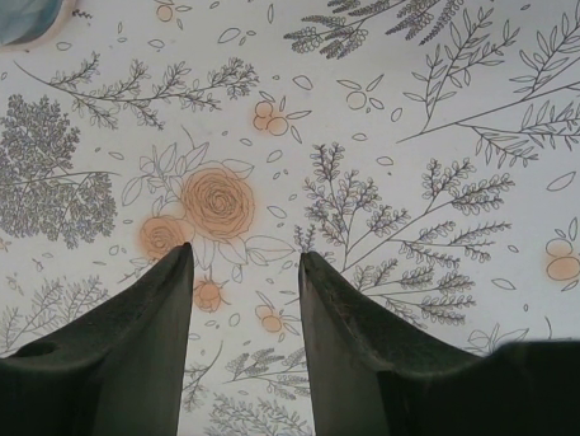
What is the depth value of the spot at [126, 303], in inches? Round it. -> Close to 4 in.
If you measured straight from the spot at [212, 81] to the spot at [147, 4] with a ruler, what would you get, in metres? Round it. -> Looks like 0.05 m.
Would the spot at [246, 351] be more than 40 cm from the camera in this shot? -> no
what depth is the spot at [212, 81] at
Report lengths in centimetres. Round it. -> Somewhere near 22 cm.
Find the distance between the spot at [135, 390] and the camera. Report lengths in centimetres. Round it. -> Its depth is about 8 cm.
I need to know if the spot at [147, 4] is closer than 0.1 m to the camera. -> no
